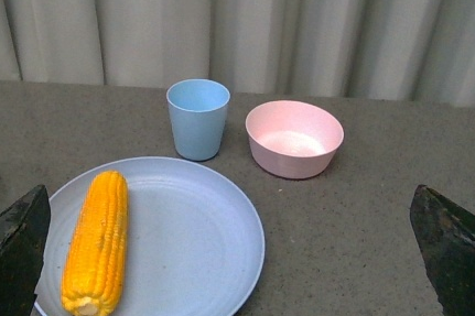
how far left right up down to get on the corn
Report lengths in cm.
left: 8.4 centimetres; down: 23.2 centimetres
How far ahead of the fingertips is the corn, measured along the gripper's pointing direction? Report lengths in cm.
16.0 centimetres
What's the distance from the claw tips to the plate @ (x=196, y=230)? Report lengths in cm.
37.1 centimetres
